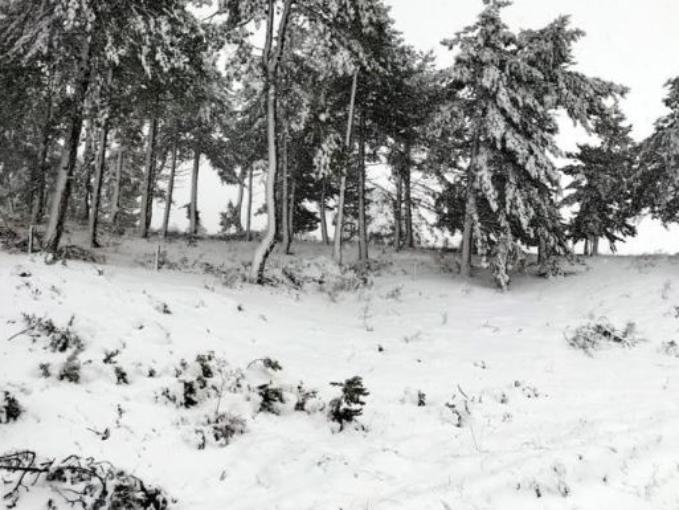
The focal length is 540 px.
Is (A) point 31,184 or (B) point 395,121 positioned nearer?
(B) point 395,121

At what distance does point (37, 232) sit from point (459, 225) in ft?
57.1

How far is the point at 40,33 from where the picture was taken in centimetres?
1471

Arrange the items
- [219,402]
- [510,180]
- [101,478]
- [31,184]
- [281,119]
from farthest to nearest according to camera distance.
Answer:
[31,184]
[281,119]
[510,180]
[219,402]
[101,478]

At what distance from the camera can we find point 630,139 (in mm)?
26649

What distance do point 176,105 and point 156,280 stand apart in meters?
12.6

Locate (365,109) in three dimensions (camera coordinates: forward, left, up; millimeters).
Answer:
(24885, -1295, 6871)

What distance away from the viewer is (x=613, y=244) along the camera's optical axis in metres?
27.8

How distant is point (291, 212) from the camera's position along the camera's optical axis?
31482mm

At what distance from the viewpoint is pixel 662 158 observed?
20.7m

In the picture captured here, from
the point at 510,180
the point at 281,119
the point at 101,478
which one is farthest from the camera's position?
the point at 281,119

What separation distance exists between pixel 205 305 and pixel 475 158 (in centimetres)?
1216

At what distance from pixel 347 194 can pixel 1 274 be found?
2061 centimetres

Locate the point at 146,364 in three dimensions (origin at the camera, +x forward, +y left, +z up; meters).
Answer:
(8.42, 2.79, -1.59)

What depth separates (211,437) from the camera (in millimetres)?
7002

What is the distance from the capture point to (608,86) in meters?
20.6

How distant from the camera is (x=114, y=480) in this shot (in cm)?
577

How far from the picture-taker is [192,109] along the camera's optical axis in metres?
24.5

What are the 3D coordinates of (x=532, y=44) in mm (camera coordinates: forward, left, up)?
(20391, -7796, 8503)

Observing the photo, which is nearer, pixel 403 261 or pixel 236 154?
pixel 403 261

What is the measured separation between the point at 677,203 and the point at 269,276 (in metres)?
16.8

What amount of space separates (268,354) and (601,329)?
8699 mm

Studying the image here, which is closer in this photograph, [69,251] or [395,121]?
[69,251]
